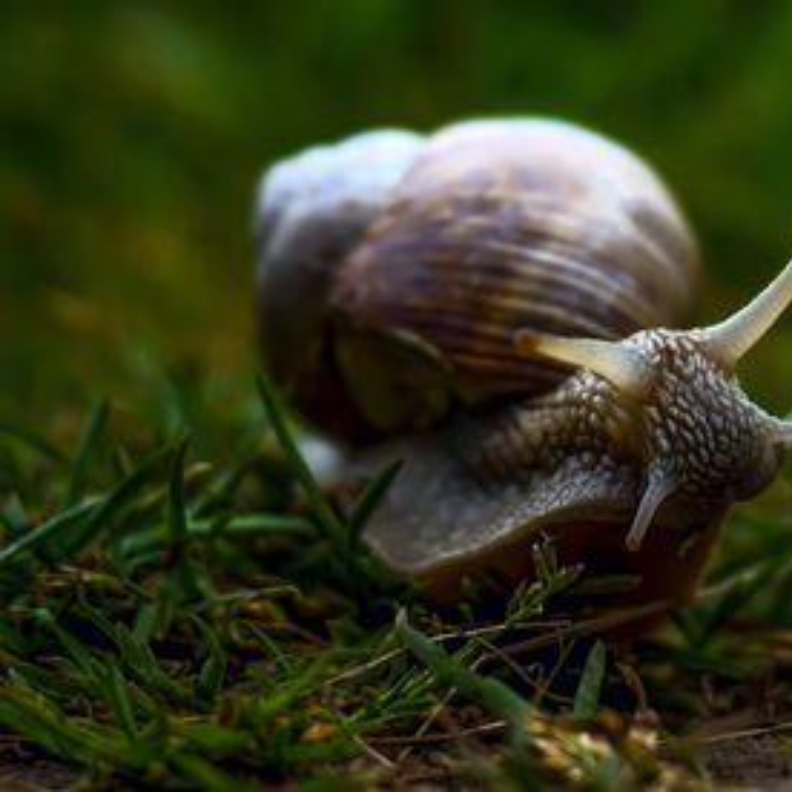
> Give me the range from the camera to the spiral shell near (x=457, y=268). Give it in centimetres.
About 25.8 centimetres.
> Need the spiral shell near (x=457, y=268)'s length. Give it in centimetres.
About 4.1 centimetres.
